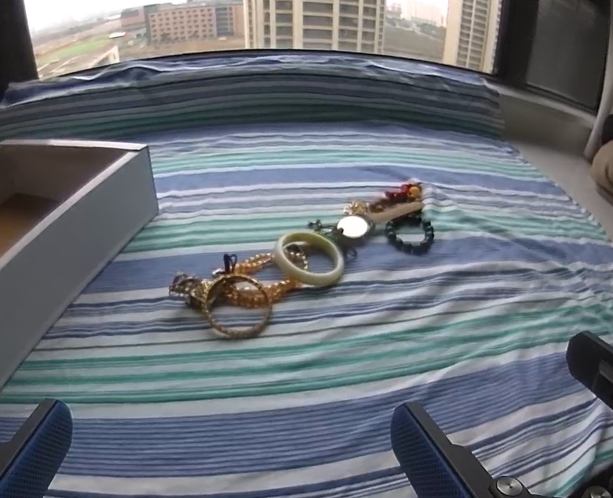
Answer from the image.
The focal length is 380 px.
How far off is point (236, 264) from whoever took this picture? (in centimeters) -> 40.2 cm
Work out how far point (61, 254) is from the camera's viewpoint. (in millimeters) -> 311 mm
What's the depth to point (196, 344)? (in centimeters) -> 31.9 cm
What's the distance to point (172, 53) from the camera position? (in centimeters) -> 78.2 cm
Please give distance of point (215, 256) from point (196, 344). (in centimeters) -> 12.3 cm
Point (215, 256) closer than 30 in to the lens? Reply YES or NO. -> YES
